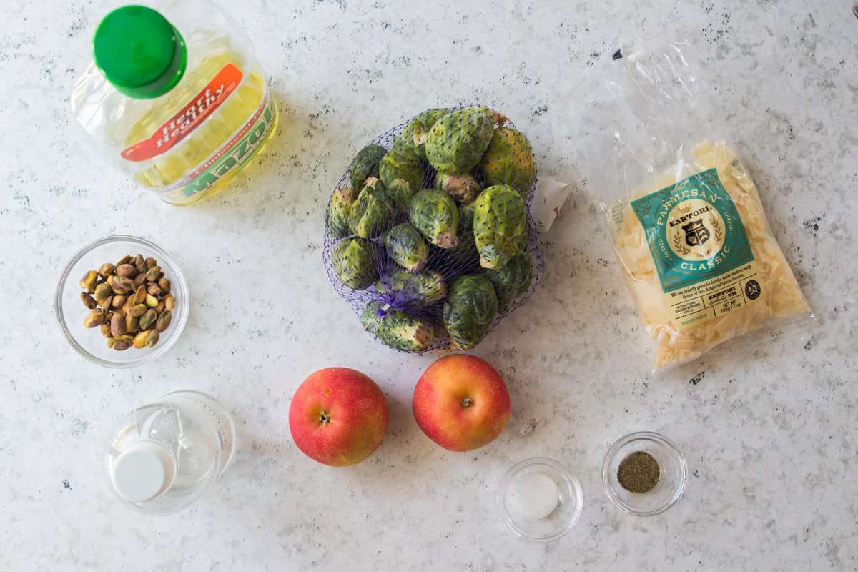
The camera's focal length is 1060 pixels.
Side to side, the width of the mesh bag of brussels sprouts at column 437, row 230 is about 0.16 m.
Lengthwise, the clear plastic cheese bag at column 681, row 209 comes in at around 0.25 m.
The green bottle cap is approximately 0.06 m in width.
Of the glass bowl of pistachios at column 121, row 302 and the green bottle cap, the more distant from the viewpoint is the glass bowl of pistachios.
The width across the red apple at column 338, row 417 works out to 0.07 m.
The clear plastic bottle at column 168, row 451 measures 0.08 m across.
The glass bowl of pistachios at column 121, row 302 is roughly 0.11 m across.
